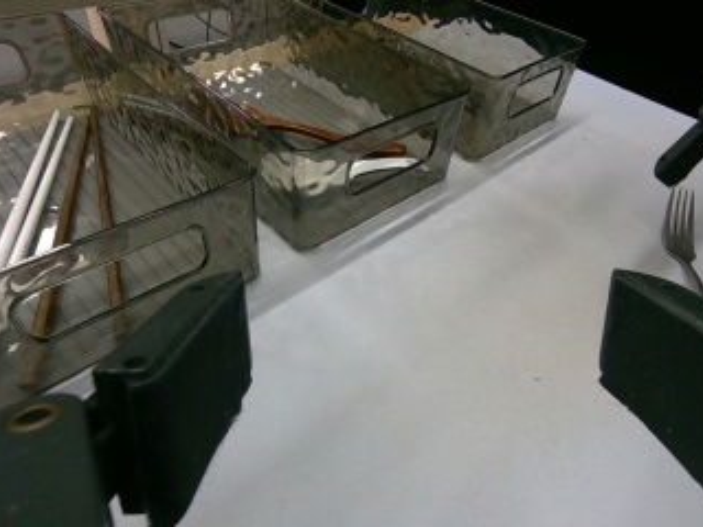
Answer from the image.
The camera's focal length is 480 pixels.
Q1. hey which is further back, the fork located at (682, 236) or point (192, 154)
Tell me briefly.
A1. That would be the fork located at (682, 236).

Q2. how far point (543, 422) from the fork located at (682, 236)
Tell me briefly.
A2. Estimated: 22.2 centimeters.

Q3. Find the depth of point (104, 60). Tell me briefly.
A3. That's 34.1 centimeters.

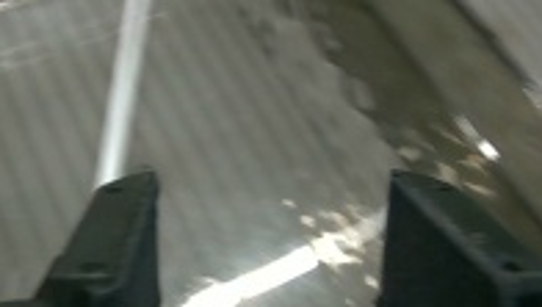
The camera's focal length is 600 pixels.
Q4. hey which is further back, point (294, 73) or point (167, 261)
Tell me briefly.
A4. That would be point (294, 73).

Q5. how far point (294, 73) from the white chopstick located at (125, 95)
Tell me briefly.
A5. Estimated: 7.1 centimeters.

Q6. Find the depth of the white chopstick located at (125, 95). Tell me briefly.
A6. That's 24.8 centimeters.

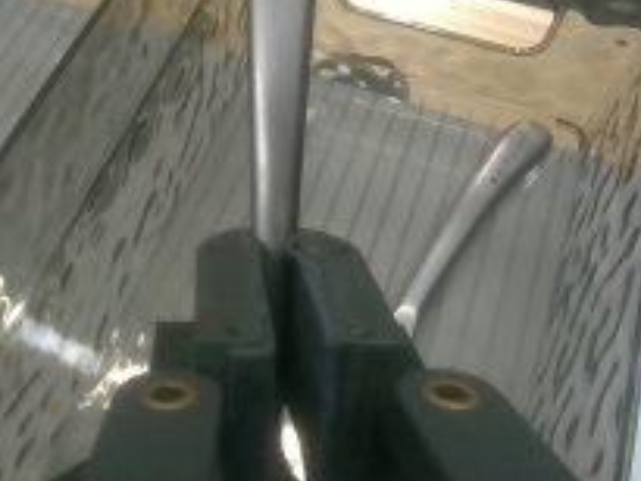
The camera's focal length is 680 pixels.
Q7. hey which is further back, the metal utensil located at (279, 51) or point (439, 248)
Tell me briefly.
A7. That would be point (439, 248).

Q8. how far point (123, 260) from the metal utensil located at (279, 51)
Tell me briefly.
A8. Estimated: 16.7 centimeters.

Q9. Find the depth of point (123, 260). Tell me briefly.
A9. That's 23.3 centimeters.

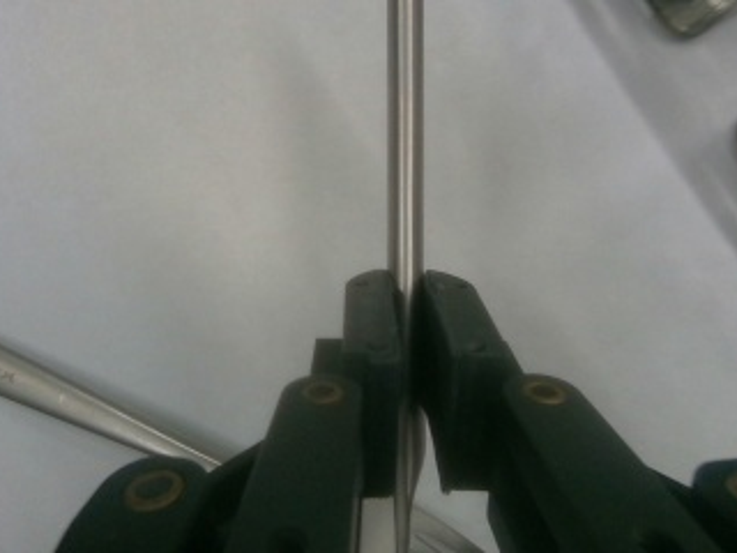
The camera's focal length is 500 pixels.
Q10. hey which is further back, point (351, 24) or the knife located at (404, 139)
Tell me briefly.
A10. That would be point (351, 24).

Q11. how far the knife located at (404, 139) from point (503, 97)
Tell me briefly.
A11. Estimated: 9.2 centimeters.

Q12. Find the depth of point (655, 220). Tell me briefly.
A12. That's 16.3 centimeters.

